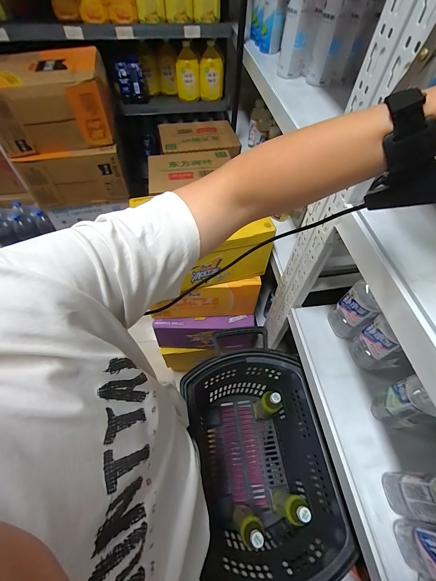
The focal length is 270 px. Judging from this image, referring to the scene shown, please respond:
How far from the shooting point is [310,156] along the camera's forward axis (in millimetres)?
232

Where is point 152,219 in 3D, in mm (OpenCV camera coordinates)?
(-60, -64, 237)

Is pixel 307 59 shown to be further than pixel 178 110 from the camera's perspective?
No

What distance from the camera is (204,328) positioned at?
3.436 ft

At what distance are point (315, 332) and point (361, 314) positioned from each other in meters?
0.157

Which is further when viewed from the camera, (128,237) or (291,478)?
(291,478)

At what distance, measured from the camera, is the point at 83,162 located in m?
0.922

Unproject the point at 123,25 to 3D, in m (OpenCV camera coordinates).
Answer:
(-0.340, -0.953, 0.910)

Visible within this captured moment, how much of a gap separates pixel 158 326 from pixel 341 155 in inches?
36.35

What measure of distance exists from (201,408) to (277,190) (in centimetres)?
95.3

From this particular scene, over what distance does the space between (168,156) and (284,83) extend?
0.464 metres

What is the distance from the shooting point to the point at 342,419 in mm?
622

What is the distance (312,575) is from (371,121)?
32.49 inches

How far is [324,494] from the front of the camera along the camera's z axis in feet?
2.294

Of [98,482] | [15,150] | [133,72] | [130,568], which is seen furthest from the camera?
[133,72]

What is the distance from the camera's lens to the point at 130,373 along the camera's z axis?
10.21 inches

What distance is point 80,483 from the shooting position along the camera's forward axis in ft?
0.633

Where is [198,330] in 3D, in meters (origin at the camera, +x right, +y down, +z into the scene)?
(-0.078, 0.158, 1.063)

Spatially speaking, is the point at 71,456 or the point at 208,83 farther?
the point at 208,83

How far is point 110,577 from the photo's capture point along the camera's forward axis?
204 millimetres

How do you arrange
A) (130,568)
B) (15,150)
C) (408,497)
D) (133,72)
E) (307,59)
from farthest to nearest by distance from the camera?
(133,72)
(15,150)
(307,59)
(408,497)
(130,568)

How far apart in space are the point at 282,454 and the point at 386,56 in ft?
3.543

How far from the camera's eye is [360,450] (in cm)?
57.8
